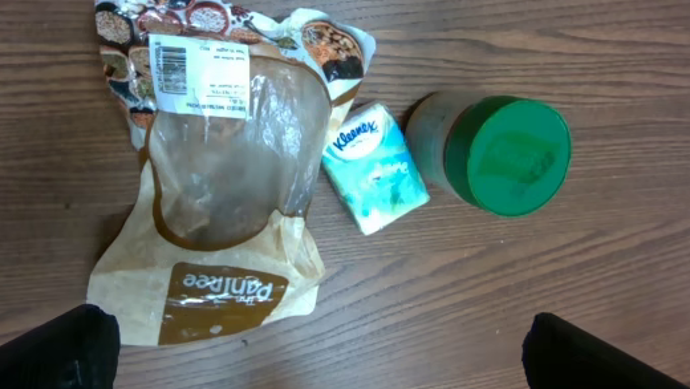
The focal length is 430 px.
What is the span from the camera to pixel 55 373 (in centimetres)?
7.6

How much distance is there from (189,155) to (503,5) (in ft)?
0.773

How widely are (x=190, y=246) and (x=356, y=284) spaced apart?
136 mm

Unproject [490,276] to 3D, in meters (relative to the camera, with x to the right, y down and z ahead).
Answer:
(0.119, 0.067, 0.364)

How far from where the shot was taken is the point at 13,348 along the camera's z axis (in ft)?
0.225

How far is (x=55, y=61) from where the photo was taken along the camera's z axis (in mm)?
234

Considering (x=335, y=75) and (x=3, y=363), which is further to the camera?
(x=335, y=75)

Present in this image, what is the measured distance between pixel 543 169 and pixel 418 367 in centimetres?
20.7

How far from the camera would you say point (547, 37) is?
31.8 centimetres

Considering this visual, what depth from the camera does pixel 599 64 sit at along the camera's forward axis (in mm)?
337

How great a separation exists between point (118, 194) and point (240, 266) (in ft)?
0.306

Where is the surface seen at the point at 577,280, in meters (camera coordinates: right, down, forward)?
(0.204, 0.076, 0.393)

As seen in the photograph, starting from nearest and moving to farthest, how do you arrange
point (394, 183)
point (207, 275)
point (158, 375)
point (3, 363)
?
point (3, 363), point (207, 275), point (394, 183), point (158, 375)

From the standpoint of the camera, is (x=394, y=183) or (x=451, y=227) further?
(x=451, y=227)

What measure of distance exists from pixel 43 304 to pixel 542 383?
0.975ft

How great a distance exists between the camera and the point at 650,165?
0.379 metres

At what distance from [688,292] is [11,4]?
592 mm

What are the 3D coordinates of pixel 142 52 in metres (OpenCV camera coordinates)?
(-0.099, -0.069, 0.201)

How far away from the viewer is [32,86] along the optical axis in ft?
0.766

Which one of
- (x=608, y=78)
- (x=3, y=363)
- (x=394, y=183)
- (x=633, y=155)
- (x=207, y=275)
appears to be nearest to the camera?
(x=3, y=363)

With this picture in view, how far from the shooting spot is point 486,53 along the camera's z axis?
308 mm

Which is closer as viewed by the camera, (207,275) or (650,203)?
(207,275)

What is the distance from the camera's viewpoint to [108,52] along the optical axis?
0.203 m
